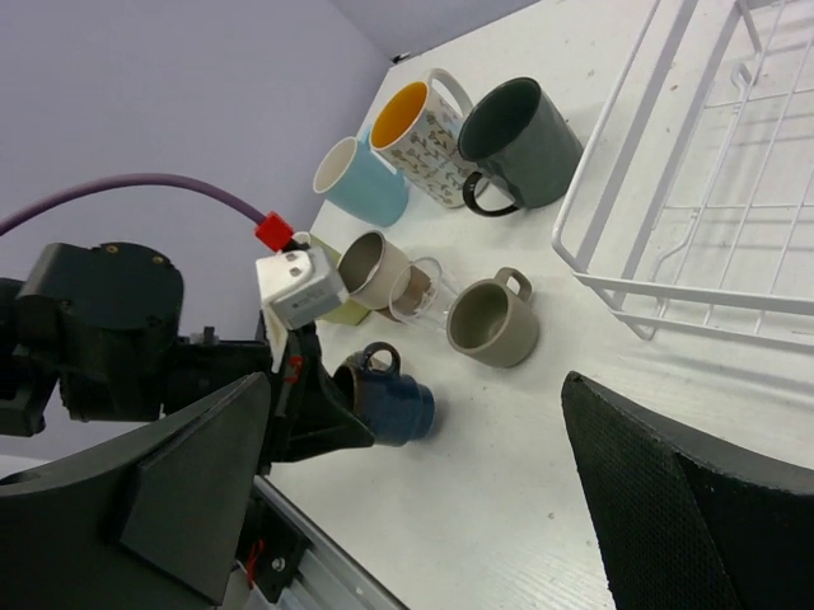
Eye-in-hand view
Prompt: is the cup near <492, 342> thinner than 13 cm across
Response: yes

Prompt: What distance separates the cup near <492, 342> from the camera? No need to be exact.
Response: 39 cm

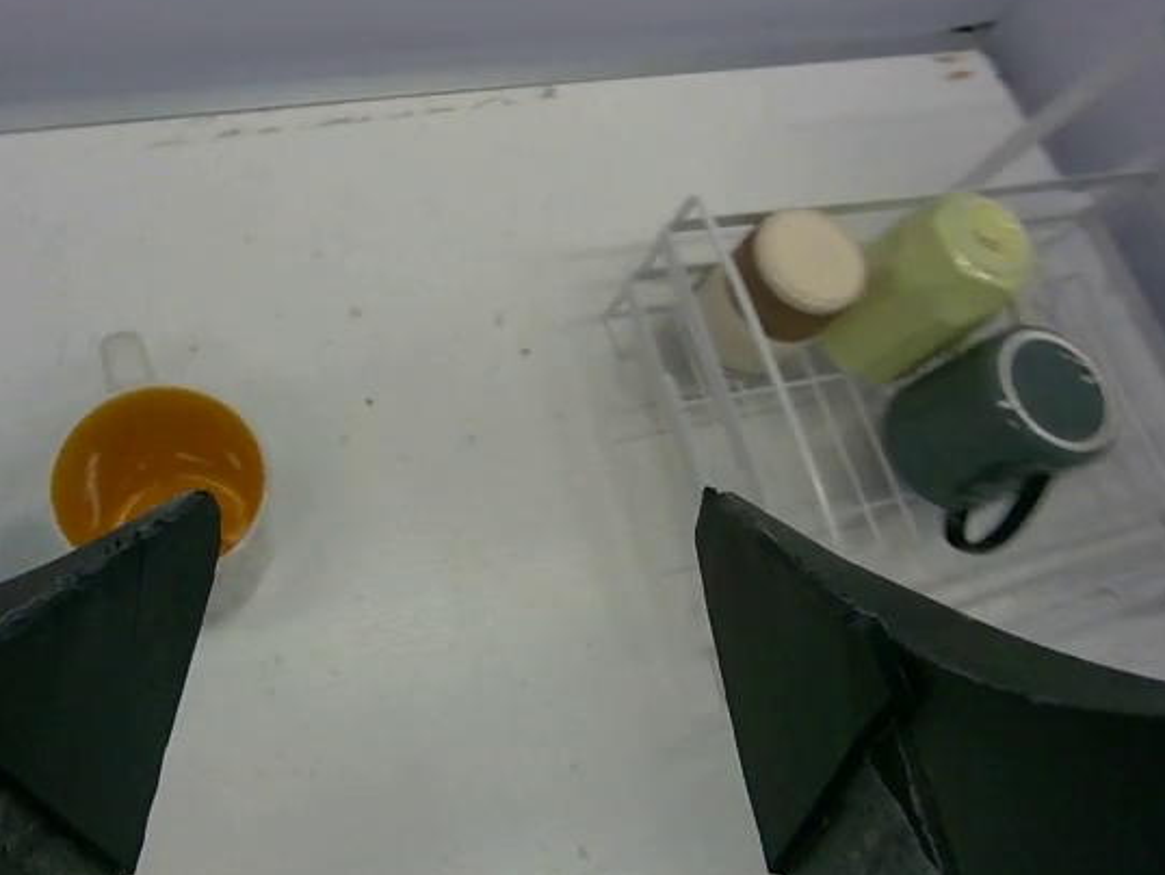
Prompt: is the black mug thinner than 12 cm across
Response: yes

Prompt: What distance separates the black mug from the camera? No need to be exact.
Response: 44 cm

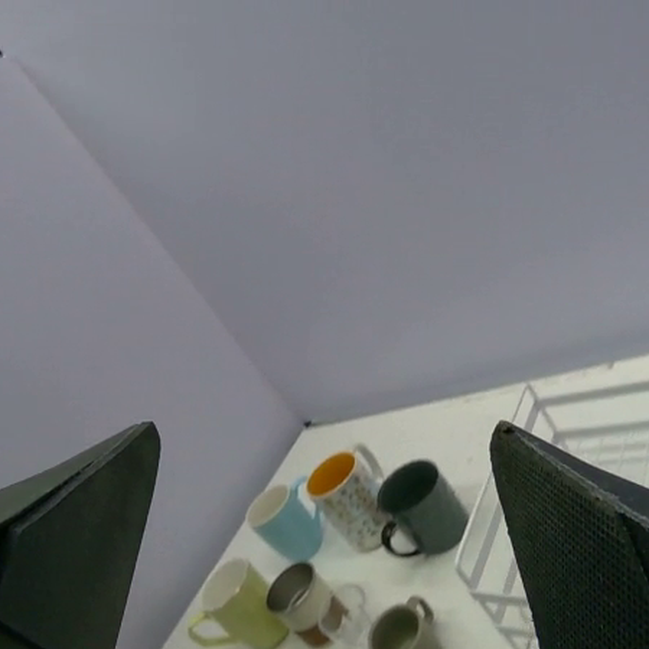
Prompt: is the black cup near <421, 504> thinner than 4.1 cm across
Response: no

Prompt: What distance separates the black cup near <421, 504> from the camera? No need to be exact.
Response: 67 cm

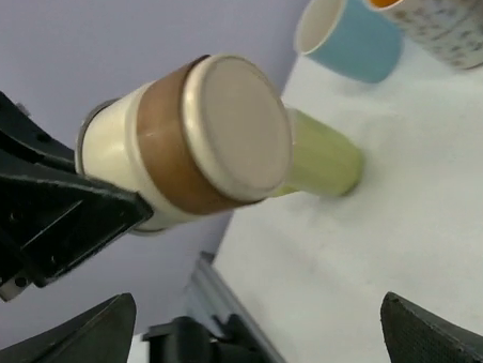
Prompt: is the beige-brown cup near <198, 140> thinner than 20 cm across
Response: yes

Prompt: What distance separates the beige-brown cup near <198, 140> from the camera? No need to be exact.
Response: 17 cm

